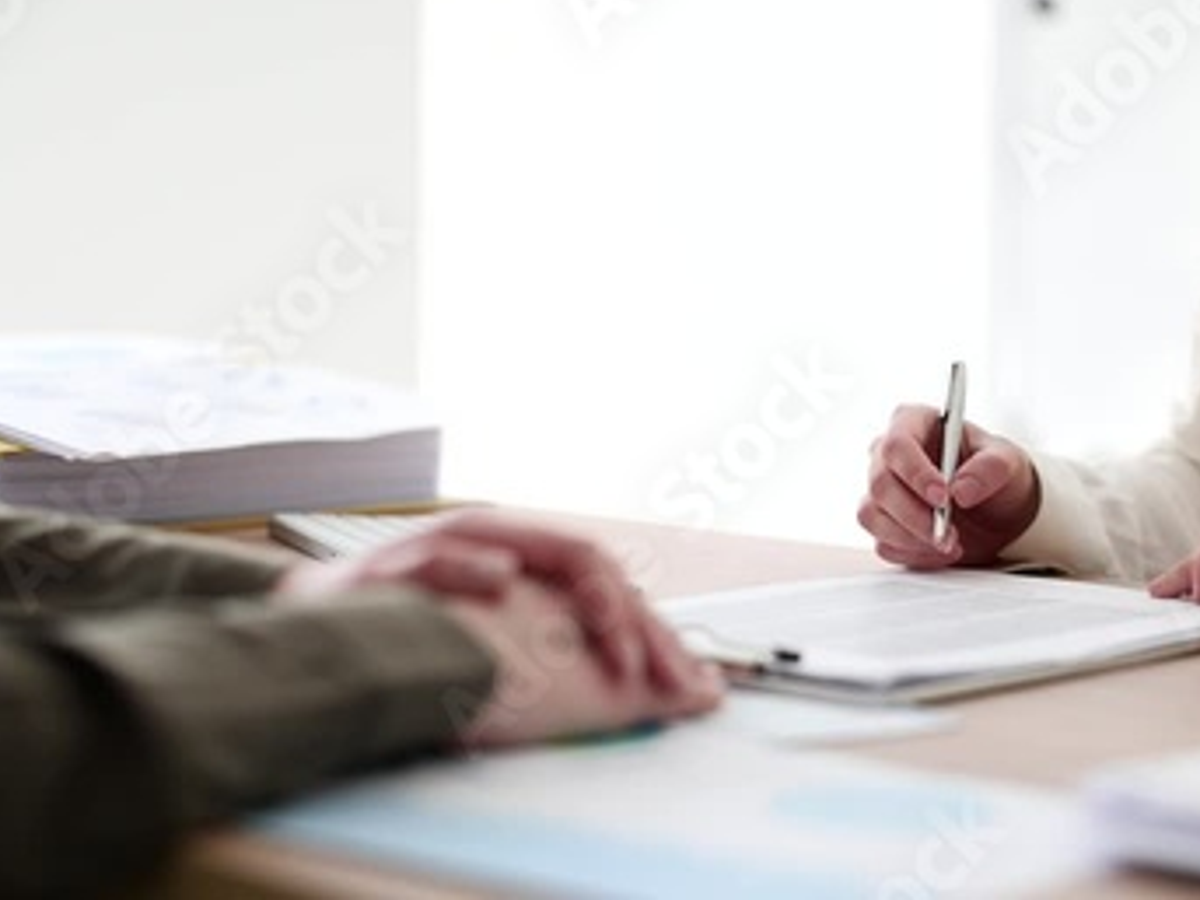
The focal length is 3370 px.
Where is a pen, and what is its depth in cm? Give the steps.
Pixel: (949, 446)
Endpoints: (939, 544), (960, 362)
Apparent span = sqrt((960 - 939)^2 + (544 - 362)^2) = 183 px
Actual span ≈ 12.4 cm
Distance from the camera = focal length * actual span / apparent span = 3370 * 12.4 / 183 = 228.3 cm
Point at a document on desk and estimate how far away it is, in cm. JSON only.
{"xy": [946, 628], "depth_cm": 193.8}
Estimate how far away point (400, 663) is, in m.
1.533
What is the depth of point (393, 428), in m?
2.489
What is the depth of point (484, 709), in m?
1.584
